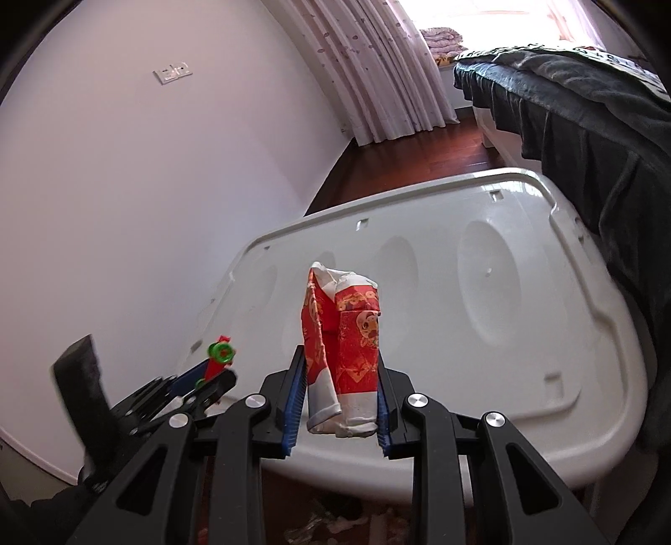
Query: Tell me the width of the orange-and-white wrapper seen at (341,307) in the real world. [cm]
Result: 2.9 centimetres
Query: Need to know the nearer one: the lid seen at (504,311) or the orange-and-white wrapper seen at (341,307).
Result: The orange-and-white wrapper
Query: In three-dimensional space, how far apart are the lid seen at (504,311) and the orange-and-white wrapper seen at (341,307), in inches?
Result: 7.5 inches
